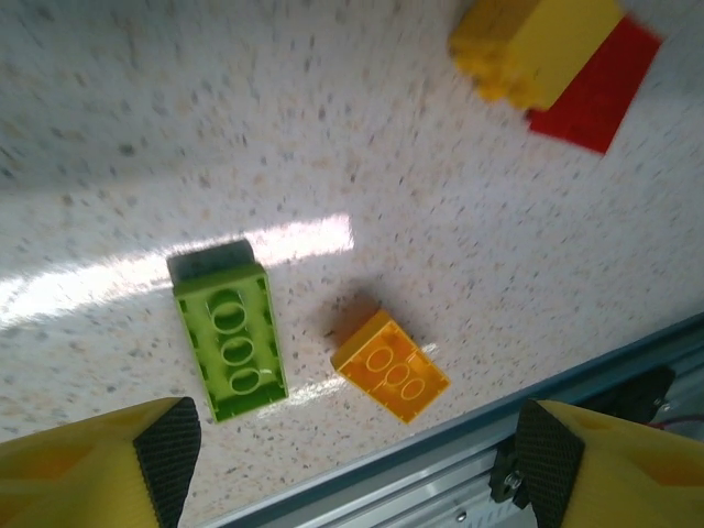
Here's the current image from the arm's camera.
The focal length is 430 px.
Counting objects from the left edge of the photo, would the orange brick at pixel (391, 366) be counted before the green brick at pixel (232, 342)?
No

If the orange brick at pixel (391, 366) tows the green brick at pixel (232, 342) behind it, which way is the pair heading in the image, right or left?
Right

